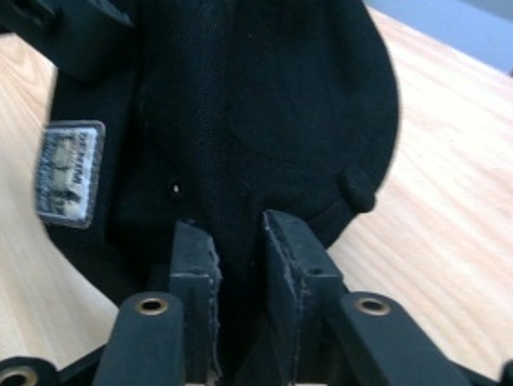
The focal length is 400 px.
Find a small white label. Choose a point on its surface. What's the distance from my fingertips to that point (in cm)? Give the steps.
Where the fingertips would meet: pixel (234, 241), depth ≈ 11.2 cm
Small white label: pixel (70, 172), depth ≈ 10.8 cm
Ahead = object depth − fingertip depth = 10.8 − 11.2 = -0.4 cm
Right of the fingertips ≈ -4.5 cm
Down from the fingertips ≈ -1.9 cm
Straight-line distance = √(ahead² + right² + down²) = √((-0.4)² + (-4.5)² + (-1.9)²) = 4.9 cm
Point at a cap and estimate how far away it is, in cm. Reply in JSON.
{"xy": [255, 110], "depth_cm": 11.1}
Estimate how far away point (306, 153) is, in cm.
12.1
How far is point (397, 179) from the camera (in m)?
0.290
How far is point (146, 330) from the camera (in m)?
0.063
